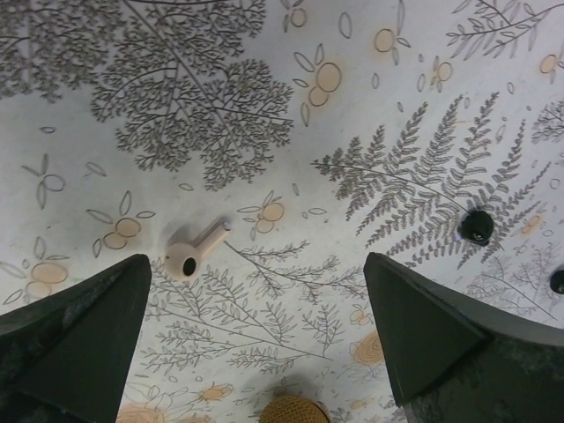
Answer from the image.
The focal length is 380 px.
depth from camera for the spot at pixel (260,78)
about 133mm
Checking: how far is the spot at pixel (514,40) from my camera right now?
about 163mm
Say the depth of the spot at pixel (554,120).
about 199mm
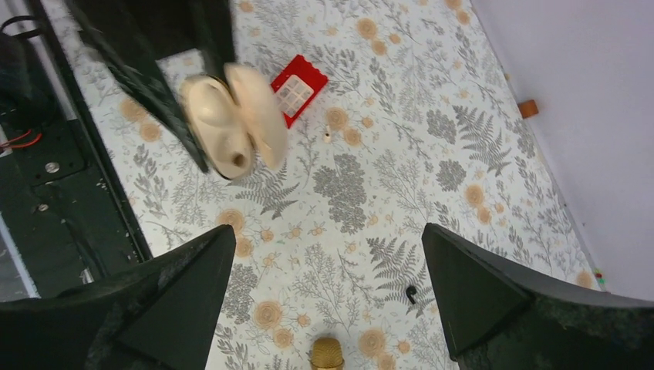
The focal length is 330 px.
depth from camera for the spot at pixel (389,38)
about 604mm
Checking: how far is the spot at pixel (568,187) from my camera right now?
about 660mm
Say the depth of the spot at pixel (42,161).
about 436mm
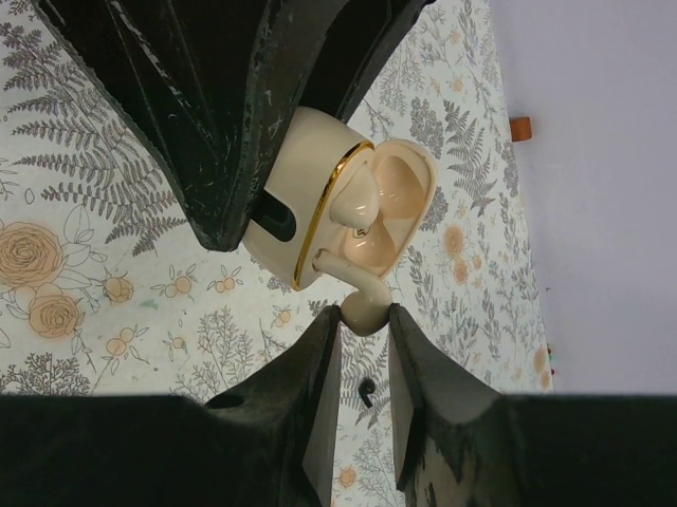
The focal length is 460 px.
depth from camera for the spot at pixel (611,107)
about 554mm
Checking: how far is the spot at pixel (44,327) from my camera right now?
about 293mm
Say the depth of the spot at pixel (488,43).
about 602mm
